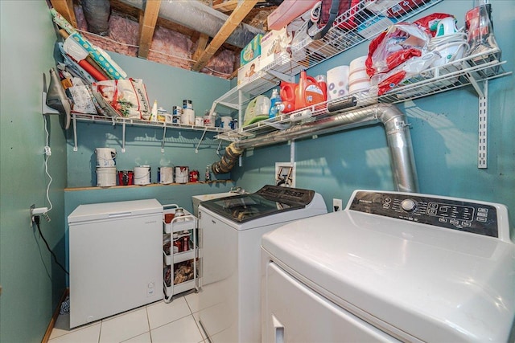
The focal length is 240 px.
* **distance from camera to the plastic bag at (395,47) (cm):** 102.6
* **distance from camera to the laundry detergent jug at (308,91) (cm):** 142.7
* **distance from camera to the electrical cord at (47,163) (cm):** 152.7
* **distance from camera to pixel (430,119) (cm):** 117.0
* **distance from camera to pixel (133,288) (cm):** 179.9
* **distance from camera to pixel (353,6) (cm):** 115.2
